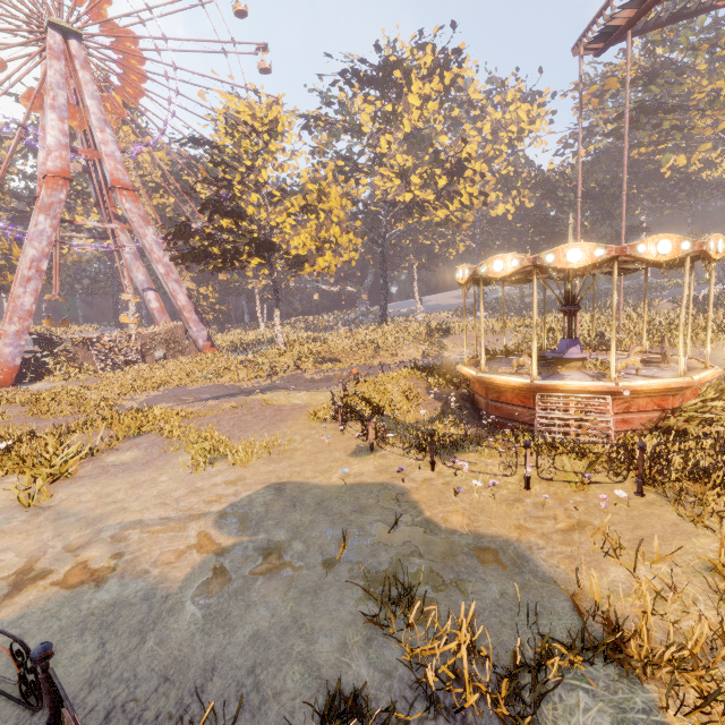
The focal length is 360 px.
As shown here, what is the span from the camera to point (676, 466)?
7.21m

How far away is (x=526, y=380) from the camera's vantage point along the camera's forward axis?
1080 cm

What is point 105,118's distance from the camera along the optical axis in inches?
1179

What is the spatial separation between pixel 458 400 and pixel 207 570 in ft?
35.2

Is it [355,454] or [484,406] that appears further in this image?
[484,406]

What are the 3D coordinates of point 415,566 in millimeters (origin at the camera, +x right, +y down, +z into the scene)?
(787, 3054, 5414)

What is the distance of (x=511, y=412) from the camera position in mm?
11820

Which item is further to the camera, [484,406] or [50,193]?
[50,193]

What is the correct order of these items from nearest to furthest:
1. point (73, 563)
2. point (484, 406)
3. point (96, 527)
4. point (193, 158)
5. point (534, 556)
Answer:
point (534, 556), point (73, 563), point (96, 527), point (484, 406), point (193, 158)

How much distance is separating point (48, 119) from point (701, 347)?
1745 inches

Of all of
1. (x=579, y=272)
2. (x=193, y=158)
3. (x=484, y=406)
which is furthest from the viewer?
(x=193, y=158)

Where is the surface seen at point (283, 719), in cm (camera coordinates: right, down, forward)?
(-76, 344, 349)

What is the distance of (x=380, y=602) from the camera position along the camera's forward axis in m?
4.81

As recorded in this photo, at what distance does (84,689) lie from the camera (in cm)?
392

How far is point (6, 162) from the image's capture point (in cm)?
2711

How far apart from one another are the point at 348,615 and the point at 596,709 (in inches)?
105

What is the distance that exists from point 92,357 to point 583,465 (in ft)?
118

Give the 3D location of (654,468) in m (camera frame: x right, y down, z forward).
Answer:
(5.52, 2.01, 6.86)

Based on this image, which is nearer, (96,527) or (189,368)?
(96,527)

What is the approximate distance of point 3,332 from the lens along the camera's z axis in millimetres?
25047

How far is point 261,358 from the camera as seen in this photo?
29.1 meters

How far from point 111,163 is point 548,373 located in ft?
120

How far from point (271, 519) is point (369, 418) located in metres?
3.64
